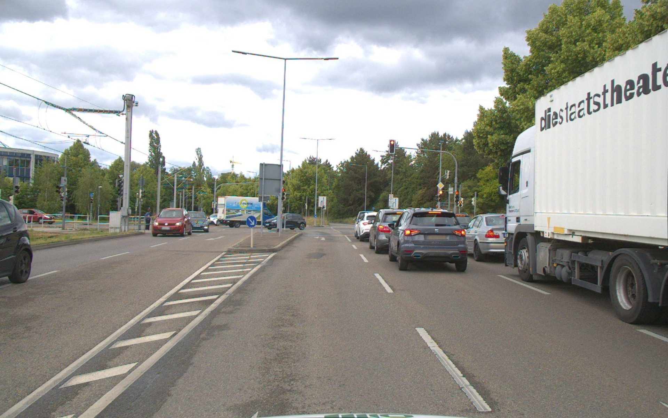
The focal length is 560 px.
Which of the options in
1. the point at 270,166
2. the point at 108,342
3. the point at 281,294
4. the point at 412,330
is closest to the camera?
the point at 108,342

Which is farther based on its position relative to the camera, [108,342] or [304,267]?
[304,267]

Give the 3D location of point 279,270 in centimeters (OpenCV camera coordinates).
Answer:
(-148, 153, 1384)

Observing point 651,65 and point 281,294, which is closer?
point 651,65

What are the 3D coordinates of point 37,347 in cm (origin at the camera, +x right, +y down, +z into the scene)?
(-328, 147, 611)

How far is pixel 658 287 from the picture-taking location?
23.9ft

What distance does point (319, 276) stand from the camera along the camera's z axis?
41.9ft

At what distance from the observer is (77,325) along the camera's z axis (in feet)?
23.7

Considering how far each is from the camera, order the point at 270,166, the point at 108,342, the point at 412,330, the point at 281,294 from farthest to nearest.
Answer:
the point at 270,166 → the point at 281,294 → the point at 412,330 → the point at 108,342

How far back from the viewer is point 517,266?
513 inches

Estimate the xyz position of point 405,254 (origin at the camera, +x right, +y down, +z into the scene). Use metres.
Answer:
(1.63, 1.16, 13.91)

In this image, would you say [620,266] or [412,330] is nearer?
[412,330]

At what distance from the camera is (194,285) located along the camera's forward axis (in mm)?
11084

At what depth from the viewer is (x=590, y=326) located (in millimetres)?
7542

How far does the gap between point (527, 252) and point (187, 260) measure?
962 centimetres

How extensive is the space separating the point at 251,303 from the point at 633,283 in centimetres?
579

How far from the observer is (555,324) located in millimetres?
7615

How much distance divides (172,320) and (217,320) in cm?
59

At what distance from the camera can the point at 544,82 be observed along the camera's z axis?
30.0 meters

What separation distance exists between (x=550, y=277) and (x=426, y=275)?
287 centimetres

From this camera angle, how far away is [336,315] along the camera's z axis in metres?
8.20

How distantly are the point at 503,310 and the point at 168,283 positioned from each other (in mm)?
6445

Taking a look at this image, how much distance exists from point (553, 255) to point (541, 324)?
12.1 ft
